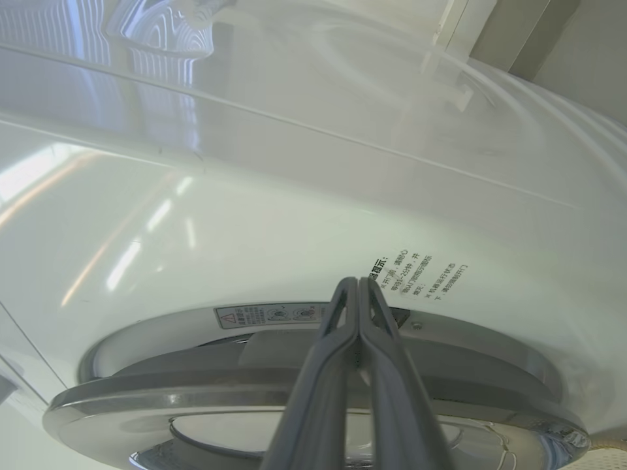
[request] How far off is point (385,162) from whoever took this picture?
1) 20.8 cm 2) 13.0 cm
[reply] 1
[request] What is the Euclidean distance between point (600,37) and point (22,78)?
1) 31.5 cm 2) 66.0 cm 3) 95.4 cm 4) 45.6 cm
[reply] 3
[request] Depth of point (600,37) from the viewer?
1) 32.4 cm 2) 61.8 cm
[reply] 2
